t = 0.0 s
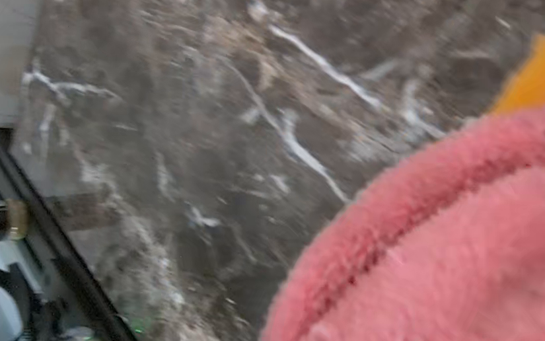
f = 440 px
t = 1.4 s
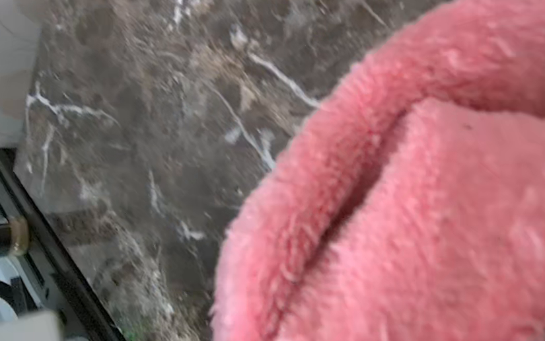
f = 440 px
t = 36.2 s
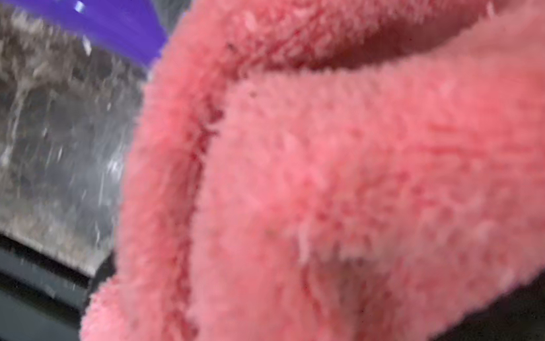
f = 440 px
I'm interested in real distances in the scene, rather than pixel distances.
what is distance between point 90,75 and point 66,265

Roughly 84 millimeters.

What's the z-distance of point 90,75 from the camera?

Roughly 208 millimeters.

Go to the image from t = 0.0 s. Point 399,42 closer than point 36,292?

Yes.

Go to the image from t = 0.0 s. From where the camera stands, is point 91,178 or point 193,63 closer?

Point 193,63.

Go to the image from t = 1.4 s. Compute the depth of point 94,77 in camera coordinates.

Roughly 401 millimeters.

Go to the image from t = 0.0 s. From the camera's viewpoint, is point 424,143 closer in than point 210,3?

Yes.

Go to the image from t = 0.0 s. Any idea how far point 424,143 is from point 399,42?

Roughly 43 millimeters.

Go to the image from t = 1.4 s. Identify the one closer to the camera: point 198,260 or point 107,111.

Point 198,260.

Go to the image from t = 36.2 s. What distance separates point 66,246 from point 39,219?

Roughly 17 millimeters.

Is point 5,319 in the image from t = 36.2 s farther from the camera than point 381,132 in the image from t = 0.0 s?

Yes.

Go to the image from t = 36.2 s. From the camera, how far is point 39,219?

Roughly 224 millimeters.

